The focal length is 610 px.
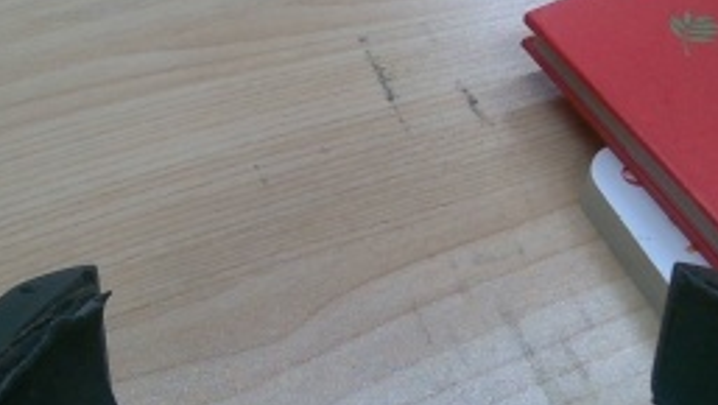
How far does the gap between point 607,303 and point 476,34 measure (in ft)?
0.313

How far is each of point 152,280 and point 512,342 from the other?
0.087m

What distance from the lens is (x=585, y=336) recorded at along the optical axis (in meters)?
0.136

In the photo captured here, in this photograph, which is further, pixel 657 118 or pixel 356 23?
pixel 356 23

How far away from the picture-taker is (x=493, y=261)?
0.148m

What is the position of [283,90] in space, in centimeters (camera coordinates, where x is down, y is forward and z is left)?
(-3.3, 18.4, 2.3)

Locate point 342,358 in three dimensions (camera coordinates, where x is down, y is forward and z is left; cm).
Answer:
(3.5, 13.3, 0.4)

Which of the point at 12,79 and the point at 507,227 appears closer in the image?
the point at 507,227

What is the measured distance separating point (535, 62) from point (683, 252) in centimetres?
7.6

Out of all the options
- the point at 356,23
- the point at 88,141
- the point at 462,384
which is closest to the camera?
the point at 462,384

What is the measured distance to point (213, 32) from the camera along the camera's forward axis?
201mm

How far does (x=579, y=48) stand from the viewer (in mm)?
159

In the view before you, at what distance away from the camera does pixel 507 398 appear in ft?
0.420

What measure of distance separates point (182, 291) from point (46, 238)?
43mm

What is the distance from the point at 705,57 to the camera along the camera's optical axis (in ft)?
0.507

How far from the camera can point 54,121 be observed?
179mm

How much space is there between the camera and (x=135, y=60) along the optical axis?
19.4 cm

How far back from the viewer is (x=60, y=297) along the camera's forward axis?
0.077m

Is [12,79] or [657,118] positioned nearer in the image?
[657,118]

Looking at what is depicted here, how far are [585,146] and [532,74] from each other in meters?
0.030

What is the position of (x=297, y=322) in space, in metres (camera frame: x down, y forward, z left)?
(0.028, 0.139, 0.014)

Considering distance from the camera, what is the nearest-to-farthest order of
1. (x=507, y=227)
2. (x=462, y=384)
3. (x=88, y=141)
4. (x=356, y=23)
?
(x=462, y=384)
(x=507, y=227)
(x=88, y=141)
(x=356, y=23)

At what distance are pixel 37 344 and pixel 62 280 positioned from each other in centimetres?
1.4
